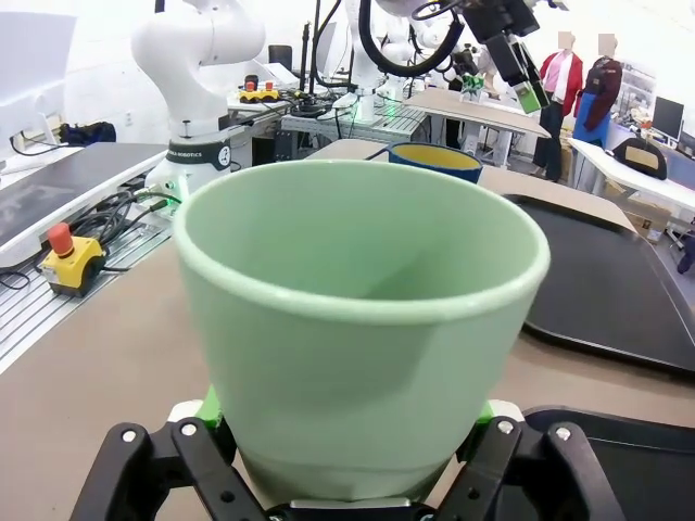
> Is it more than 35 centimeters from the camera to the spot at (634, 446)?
no
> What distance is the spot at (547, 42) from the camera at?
350 centimeters
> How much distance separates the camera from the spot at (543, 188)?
66 centimeters
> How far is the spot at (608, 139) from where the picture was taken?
290 centimeters
